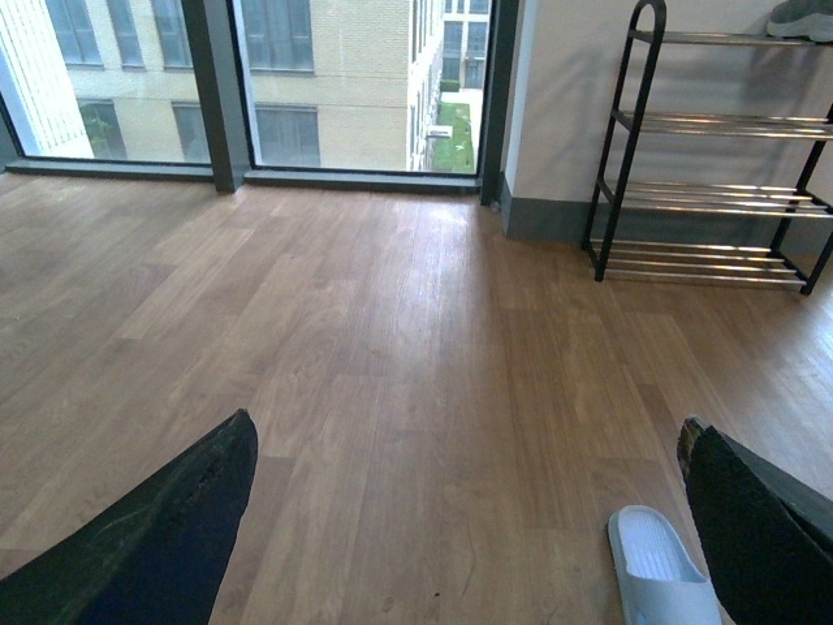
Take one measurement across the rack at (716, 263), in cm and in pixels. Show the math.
True size ~ 50.6 cm
Edges: (605, 139), (820, 152)
Apparent size = sqrt((820 - 605)**2 + (152 - 139)**2) = 215 px
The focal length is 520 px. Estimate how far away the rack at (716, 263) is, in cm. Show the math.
Distance from the camera = focal length * true size / apparent size = 520 * 50.6 / 215 = 122.4 cm
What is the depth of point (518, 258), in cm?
129.3
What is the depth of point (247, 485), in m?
0.095
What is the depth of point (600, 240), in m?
1.398
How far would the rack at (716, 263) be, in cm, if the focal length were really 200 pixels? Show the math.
Distance from the camera = focal length * true size / apparent size = 200 * 50.6 / 215 = 47.1 cm
